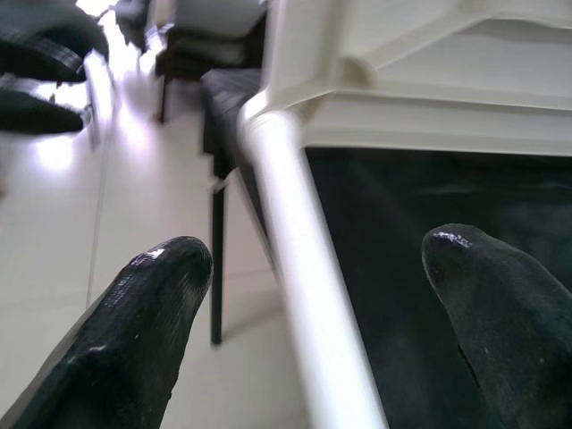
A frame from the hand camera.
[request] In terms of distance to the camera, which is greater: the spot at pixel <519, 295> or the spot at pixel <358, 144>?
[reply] The spot at pixel <358, 144>.
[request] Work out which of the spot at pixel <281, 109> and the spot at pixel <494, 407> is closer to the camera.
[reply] The spot at pixel <494, 407>.
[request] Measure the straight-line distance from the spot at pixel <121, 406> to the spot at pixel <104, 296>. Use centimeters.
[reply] Around 2.0 cm.
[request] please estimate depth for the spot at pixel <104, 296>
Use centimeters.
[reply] Around 6.9 cm.
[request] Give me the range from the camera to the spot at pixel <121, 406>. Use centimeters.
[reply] Around 6.1 cm.
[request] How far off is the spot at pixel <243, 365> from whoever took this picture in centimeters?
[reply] Around 83.5 cm.
